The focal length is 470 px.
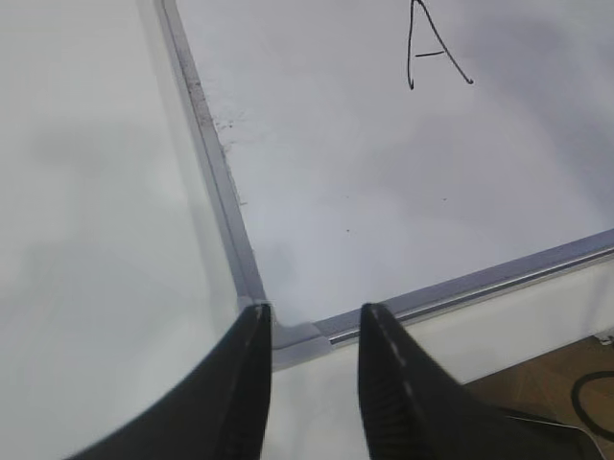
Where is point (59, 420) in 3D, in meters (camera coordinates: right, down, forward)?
(-0.141, 0.118, 0.272)

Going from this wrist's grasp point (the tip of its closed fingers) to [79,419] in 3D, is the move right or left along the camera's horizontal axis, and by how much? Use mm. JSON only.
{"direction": "left", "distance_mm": 133}

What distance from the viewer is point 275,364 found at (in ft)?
0.94

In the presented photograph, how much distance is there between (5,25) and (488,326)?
459 millimetres

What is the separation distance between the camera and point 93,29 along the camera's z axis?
41.3cm

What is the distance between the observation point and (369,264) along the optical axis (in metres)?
0.32

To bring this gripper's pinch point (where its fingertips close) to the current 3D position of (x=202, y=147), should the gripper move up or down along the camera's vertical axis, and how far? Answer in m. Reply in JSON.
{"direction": "up", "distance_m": 0.086}

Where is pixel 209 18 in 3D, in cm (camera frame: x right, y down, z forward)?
(-8.6, -17.3, 42.0)

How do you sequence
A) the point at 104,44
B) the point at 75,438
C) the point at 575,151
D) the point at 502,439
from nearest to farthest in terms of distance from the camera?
1. the point at 502,439
2. the point at 75,438
3. the point at 575,151
4. the point at 104,44

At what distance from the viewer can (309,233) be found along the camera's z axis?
1.077ft

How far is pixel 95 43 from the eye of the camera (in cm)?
40.5

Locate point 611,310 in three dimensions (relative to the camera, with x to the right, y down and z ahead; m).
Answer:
(0.202, 0.064, 0.316)

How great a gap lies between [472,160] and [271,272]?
0.577 ft

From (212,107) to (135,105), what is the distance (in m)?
0.06

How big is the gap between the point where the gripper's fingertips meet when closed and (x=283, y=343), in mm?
181

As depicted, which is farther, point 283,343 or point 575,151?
point 575,151

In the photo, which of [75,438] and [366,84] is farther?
[366,84]

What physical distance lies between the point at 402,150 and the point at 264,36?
0.16m

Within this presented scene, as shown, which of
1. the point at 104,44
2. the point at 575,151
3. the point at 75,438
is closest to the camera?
the point at 75,438

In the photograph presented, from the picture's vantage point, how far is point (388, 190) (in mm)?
346

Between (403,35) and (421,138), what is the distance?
4.32 inches

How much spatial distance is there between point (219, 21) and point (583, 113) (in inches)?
12.42

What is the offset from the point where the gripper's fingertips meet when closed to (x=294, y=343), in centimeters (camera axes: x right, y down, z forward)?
(-1.1, 4.5, 17.5)

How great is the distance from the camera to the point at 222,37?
1.343 ft

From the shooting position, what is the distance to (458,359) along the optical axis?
297 millimetres

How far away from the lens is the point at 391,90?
388 mm

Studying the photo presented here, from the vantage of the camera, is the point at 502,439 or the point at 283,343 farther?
the point at 283,343
